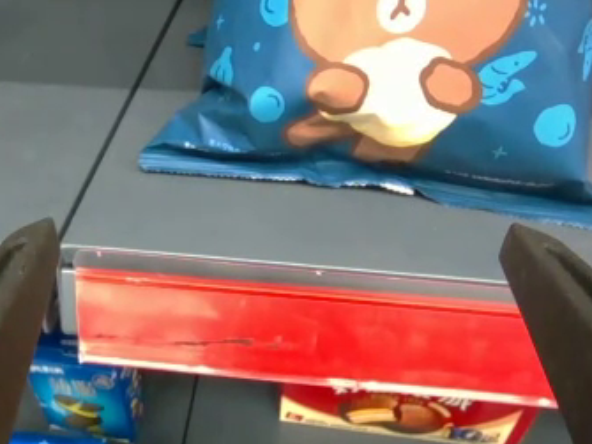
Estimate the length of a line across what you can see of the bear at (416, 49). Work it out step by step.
True size ≈ 7.8 cm
Endpoints: (299, 45), (495, 52)
Apparent size = sqrt((495 - 299)^2 + (52 - 45)^2) = 196 px
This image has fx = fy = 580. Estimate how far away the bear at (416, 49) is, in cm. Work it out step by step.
Depth = focal length * true size / apparent size = 580 * 7.8 / 196 = 23.1 cm
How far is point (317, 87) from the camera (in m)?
0.241
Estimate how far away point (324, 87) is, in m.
0.240
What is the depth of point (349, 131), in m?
0.248
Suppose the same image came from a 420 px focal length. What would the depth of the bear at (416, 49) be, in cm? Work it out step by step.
Depth = focal length * true size / apparent size = 420 * 7.8 / 196 = 16.7 cm
